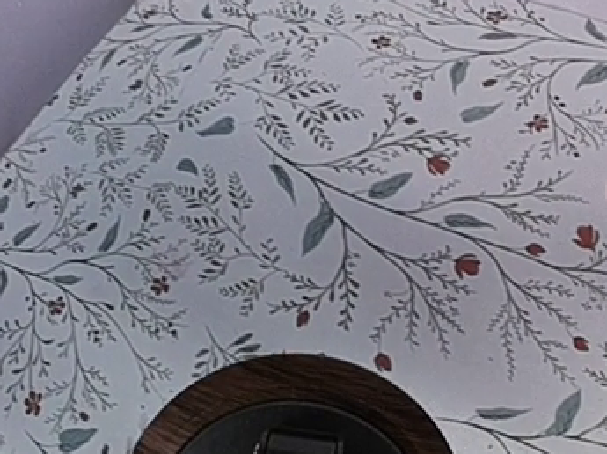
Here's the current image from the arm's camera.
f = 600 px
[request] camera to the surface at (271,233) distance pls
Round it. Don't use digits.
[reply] thirty-nine centimetres
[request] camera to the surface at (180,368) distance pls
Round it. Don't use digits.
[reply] thirty-six centimetres
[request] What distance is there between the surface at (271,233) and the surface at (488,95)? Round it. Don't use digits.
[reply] eighteen centimetres
